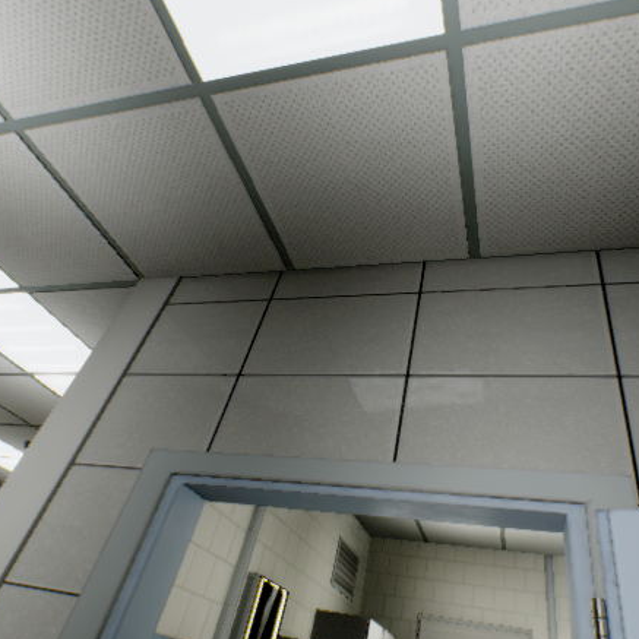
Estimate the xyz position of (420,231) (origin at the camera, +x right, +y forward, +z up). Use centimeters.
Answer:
(49, 222, 42)

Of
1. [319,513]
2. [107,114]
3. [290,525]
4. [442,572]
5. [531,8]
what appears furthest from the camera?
[442,572]

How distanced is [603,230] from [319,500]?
65.9 inches

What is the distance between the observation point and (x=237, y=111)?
2.02 m

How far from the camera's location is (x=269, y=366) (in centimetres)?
224

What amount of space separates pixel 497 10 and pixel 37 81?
186cm

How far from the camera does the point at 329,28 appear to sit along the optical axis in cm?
168

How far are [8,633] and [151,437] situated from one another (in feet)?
2.65

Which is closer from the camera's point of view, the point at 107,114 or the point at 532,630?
the point at 107,114

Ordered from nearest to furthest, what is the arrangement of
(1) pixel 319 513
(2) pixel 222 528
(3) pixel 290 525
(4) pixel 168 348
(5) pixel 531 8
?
1. (5) pixel 531 8
2. (4) pixel 168 348
3. (2) pixel 222 528
4. (3) pixel 290 525
5. (1) pixel 319 513

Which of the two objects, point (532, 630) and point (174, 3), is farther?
point (532, 630)

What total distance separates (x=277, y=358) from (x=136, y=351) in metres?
0.83

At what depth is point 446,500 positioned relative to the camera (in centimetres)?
154

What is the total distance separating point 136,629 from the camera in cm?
172

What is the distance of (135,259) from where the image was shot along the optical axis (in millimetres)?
2922

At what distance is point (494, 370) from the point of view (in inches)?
71.5

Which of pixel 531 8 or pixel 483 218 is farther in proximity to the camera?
pixel 483 218

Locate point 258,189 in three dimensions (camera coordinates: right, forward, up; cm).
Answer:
(-27, 229, 61)

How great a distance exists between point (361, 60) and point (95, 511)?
6.73ft

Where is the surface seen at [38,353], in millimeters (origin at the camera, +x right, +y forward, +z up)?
(-2272, 4178, -291)

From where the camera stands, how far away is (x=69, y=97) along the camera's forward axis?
2.19 metres

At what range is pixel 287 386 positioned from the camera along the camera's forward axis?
83.7 inches

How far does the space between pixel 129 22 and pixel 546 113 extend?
61.6 inches
